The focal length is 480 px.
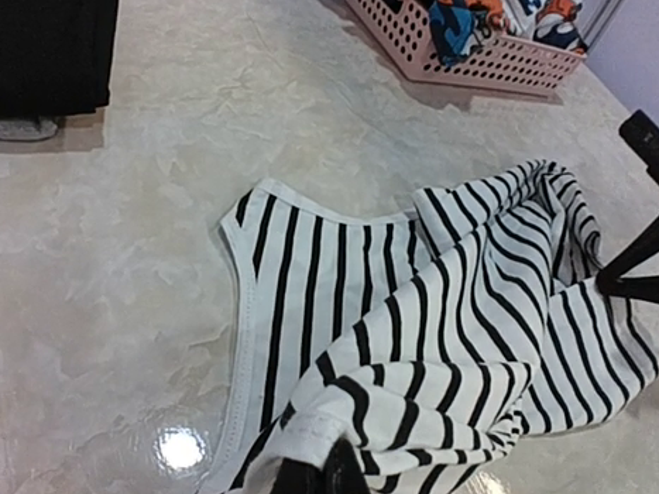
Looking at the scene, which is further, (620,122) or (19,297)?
(620,122)

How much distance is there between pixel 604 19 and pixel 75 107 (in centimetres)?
96.4

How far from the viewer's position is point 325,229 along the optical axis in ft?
1.087

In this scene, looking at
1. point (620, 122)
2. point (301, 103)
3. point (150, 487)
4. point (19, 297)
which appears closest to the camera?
point (150, 487)

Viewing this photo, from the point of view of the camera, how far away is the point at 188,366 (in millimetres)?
243

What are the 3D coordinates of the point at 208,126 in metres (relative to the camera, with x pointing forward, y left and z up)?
(0.355, 0.094, 0.093)

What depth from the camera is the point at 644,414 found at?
0.322 m

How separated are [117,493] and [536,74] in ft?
2.025

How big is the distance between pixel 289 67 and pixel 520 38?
27.0cm

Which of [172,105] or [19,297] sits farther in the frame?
[172,105]

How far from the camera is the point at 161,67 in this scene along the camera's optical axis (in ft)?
1.250

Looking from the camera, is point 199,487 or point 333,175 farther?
point 333,175

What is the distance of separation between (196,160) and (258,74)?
0.134 meters

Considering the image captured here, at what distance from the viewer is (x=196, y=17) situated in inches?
17.58

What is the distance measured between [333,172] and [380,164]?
48 millimetres

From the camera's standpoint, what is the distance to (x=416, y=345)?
0.266 metres

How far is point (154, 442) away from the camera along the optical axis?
21.3cm

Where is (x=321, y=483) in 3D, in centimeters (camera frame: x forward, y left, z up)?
(8.3, 0.1, -4.4)

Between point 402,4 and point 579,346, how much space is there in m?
0.380

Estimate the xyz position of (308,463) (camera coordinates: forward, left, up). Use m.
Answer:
(0.086, 0.004, -0.041)

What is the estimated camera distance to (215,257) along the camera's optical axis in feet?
0.949

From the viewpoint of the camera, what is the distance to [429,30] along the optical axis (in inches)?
17.38

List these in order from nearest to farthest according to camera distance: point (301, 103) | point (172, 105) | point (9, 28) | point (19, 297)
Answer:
point (19, 297) < point (9, 28) < point (172, 105) < point (301, 103)
